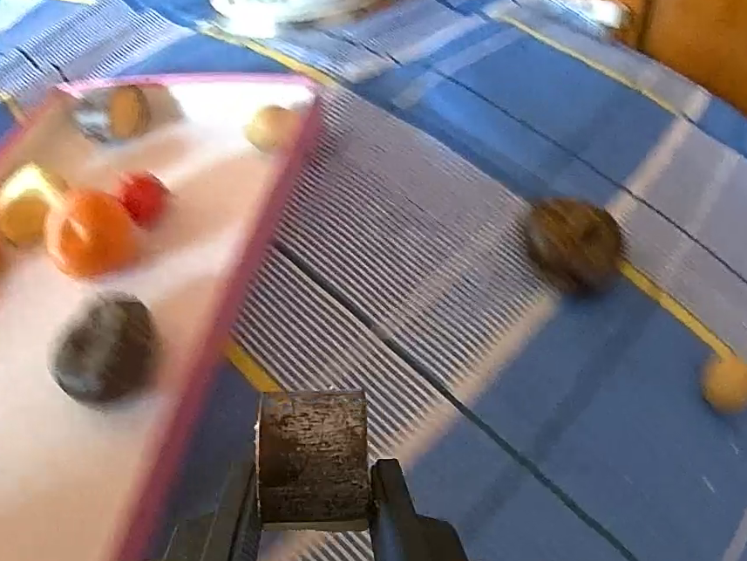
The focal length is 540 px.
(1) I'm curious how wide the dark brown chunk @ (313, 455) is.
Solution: 23 millimetres
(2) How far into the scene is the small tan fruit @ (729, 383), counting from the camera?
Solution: 171 millimetres
